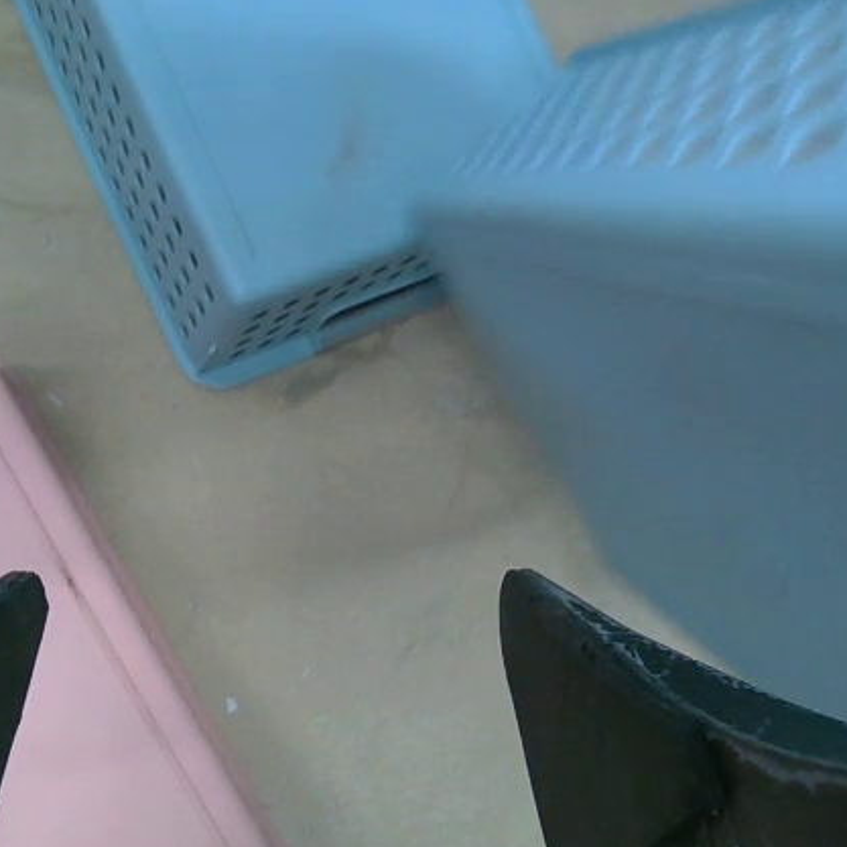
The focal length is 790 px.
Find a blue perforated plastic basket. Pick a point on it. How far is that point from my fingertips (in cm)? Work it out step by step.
Where the fingertips would meet: at (269, 589), depth ≈ 14.8 cm
Blue perforated plastic basket: at (265, 112), depth ≈ 30.5 cm
Ahead = object depth - fingertip depth = 30.5 - 14.8 = 15.7 cm
Right of the fingertips ≈ -1.0 cm
Down from the fingertips ≈ -15.8 cm
Straight-line distance = √(ahead² + right² + down²) = √(15.7² + (-1.0)² + (-15.8)²) = 22.3 cm
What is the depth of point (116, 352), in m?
0.360
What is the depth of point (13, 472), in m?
0.260
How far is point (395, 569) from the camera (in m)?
0.385
